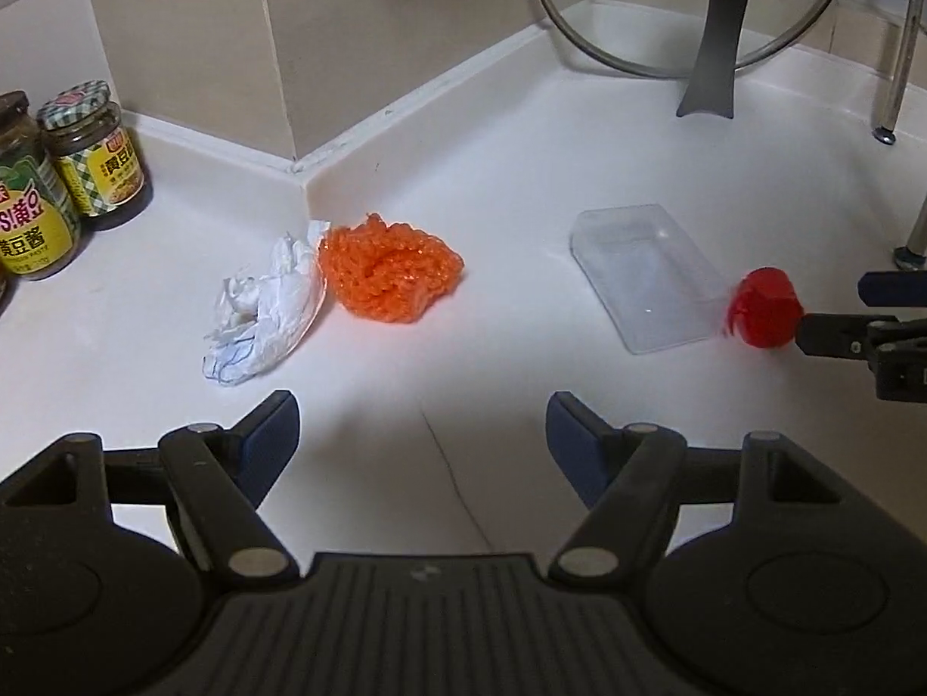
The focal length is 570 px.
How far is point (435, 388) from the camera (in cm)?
25.6
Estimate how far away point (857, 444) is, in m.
0.202
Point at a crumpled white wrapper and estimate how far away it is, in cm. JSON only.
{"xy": [265, 312], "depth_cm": 25.8}
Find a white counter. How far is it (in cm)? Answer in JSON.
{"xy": [60, 391], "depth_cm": 26.1}
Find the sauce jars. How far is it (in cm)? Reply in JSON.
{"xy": [53, 179], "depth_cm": 32.7}
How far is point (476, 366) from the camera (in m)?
0.264
